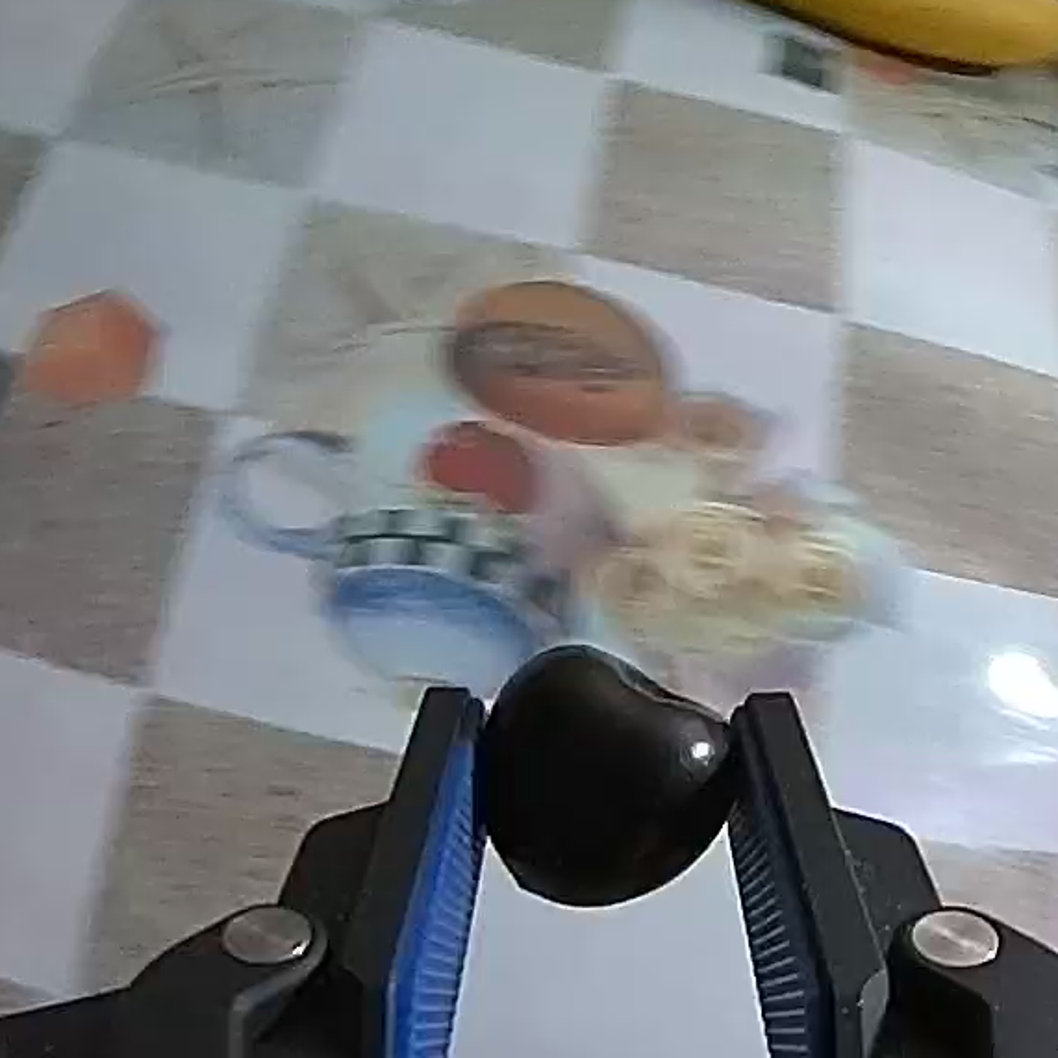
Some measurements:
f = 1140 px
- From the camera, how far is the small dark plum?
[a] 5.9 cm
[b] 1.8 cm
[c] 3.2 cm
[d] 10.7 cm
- d
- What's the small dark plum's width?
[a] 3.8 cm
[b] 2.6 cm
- b
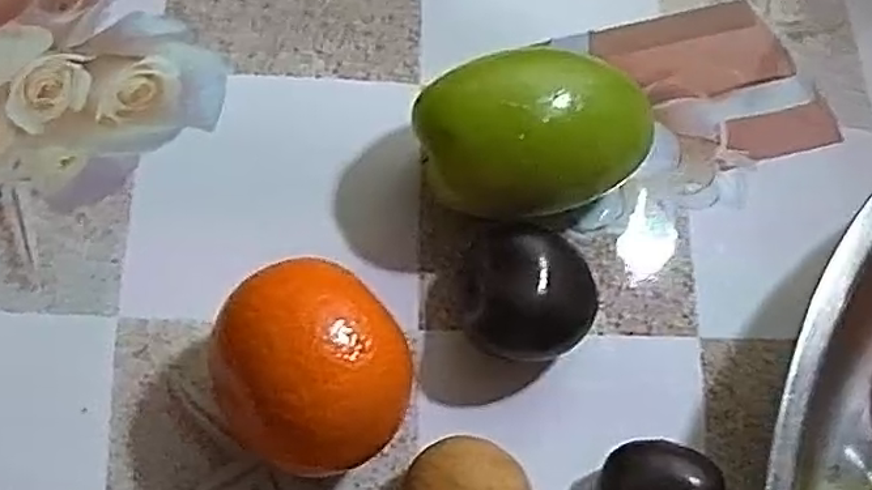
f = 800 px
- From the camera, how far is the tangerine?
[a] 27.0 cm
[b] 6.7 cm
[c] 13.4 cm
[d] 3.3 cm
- c
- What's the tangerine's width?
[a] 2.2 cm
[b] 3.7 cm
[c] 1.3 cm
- b
